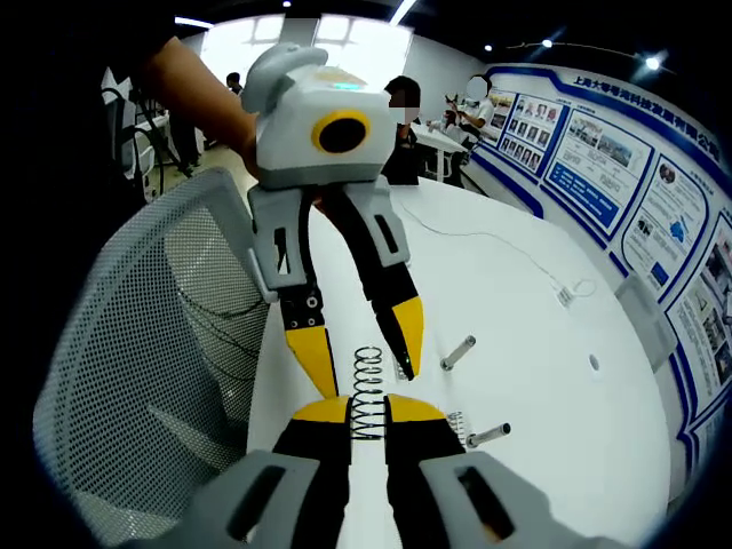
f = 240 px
- Checking: how far is point <533, 326> from my camera right now (feet)? Just the number.
= 1.2
- Tell me which of point <540, 145> and point <498, 104> sits nearer to the lens.
= point <540, 145>
- From the camera, how far is point <435, 169> (feet)? Just the number.
= 7.1
- I need the actual distance from point <485, 358> to point <498, 104>, not the on-screen one. I need it in feet. Just the number.
= 14.2
